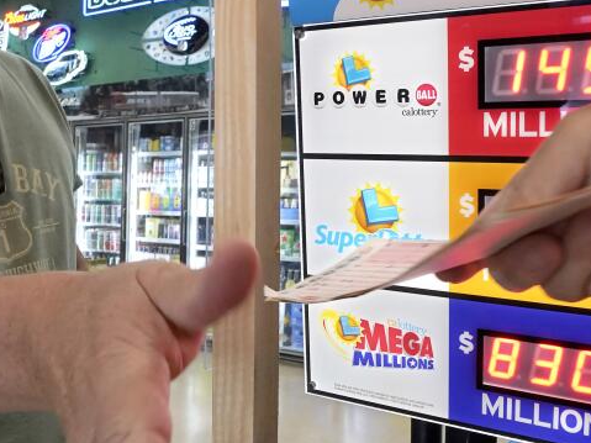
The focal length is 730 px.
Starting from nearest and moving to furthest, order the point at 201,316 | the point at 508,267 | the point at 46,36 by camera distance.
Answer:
the point at 201,316
the point at 508,267
the point at 46,36

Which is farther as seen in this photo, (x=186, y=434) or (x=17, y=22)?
(x=17, y=22)

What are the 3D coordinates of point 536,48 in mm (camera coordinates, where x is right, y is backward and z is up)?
(328, -988, 236)

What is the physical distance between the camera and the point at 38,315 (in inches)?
19.8

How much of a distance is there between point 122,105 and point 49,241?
6.81 m

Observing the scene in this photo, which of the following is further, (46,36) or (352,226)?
(46,36)

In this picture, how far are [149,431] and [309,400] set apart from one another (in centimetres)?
523

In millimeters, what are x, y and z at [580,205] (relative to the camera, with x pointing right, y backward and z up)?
(248, -634, 14)

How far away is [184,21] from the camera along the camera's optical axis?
741 cm

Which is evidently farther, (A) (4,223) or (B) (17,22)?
(B) (17,22)

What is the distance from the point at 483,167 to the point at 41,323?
2.34 feet

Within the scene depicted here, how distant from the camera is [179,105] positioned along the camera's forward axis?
7.38 meters

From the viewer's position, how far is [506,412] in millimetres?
1020

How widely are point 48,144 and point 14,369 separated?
91 centimetres

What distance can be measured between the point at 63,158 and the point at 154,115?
6299 mm

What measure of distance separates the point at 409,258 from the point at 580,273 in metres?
0.28

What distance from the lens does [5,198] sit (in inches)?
47.4

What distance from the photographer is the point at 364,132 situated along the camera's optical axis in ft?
3.68

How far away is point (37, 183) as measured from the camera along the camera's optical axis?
129 centimetres

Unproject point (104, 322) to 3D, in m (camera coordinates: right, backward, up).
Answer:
(-0.12, -0.46, -0.06)

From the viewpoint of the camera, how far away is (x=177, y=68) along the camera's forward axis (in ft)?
24.9

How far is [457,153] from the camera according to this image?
3.47 ft

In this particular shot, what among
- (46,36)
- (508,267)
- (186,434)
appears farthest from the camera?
(46,36)
